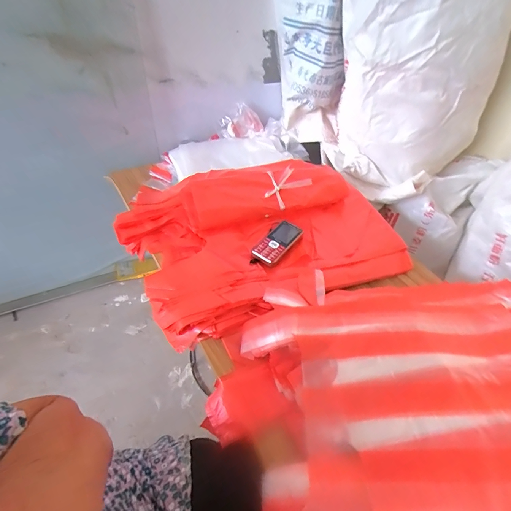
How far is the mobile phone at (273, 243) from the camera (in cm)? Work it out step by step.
Opposite edges: (291, 223), (252, 263)
Real size across the view ≈ 11.6 cm
Size in pixels = √((291 - 252)² + (263 - 223)²) = 56 px
Focal length ≈ 300 px
Distance from the camera = focal length · real size / size in pixels = 300 · 11.6 / 56 = 62.1 cm
